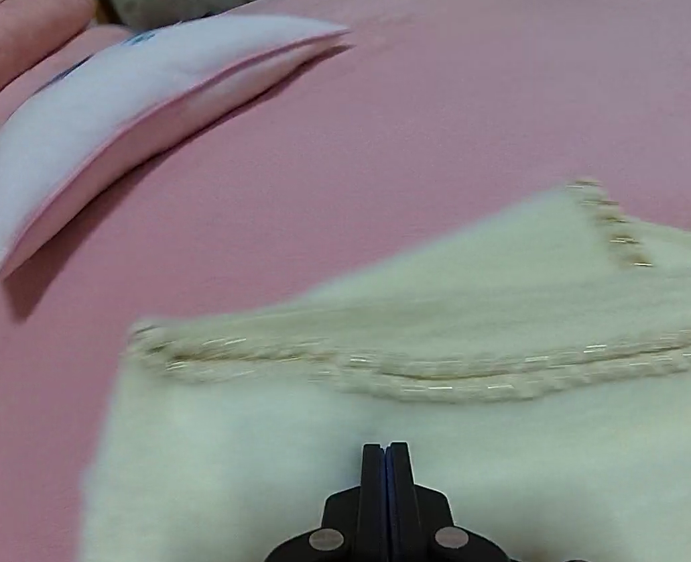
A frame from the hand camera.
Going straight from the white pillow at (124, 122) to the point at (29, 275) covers 15.5cm.
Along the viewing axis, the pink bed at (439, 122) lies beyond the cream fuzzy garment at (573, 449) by 14.8cm.
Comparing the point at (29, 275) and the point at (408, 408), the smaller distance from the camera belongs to the point at (408, 408).
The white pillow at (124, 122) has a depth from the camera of 27.9cm.
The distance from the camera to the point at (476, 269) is 14.7cm.
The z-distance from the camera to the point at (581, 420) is 10.4cm.
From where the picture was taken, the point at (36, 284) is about 27.3cm away.
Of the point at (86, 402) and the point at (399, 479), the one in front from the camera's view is the point at (399, 479).
